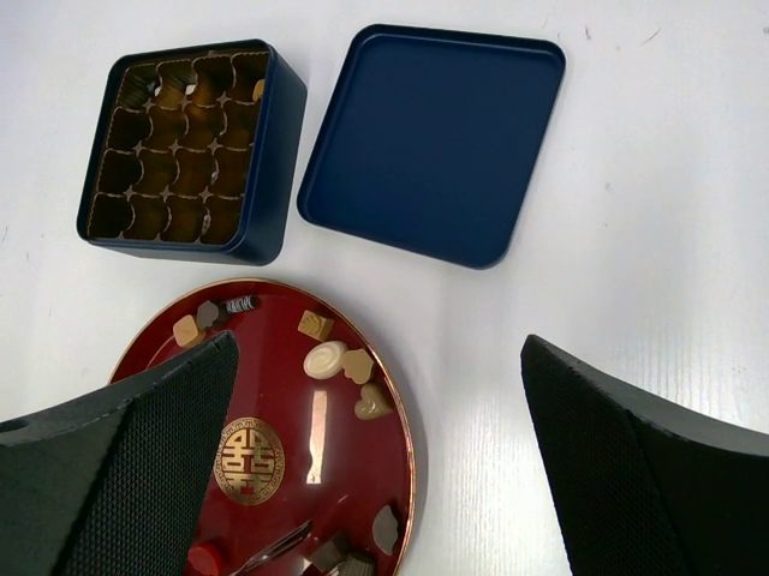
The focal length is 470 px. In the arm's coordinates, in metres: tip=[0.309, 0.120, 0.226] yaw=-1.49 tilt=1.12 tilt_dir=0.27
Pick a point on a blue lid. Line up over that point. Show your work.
Blue lid: pixel (423, 159)
Spot straight below the gripper: (482, 369)
Offset right in the image ~ -0.042 m
Offset up in the image ~ 0.171 m
Image right, in the arm's axes = (cos(yaw), sin(yaw)) = (cos(-1.49), sin(-1.49)) = (0.081, -0.997)
Image up, in the arm's axes = (-sin(yaw), cos(yaw)) = (0.997, 0.081)
Move = offset right * image right + offset up * image up = -0.042 * (0.081, -0.997) + 0.171 * (0.997, 0.081) = (0.167, 0.056) m
Goal = tip + move = (0.309, 0.120) + (0.167, 0.056) = (0.476, 0.176) m
Distance to move = sqrt(0.167**2 + 0.056**2) = 0.176 m
Lined up before moving (within 0.02 m)? 0.176 >= 0.02, so no
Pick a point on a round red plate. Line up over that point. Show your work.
Round red plate: pixel (345, 465)
Spot straight below the gripper: (482, 369)
Offset right in the image ~ -0.106 m
Offset up in the image ~ -0.073 m
Image right, in the arm's axes = (cos(yaw), sin(yaw)) = (cos(-1.49), sin(-1.49)) = (0.081, -0.997)
Image up, in the arm's axes = (-sin(yaw), cos(yaw)) = (0.997, 0.081)
Move = offset right * image right + offset up * image up = -0.106 * (0.081, -0.997) + (-0.073) * (0.997, 0.081) = (-0.081, 0.100) m
Goal = tip + move = (0.309, 0.120) + (-0.081, 0.100) = (0.228, 0.220) m
Distance to move = sqrt((-0.081)**2 + 0.100**2) = 0.129 m
Lined up before moving (within 0.02 m)? 0.129 >= 0.02, so no
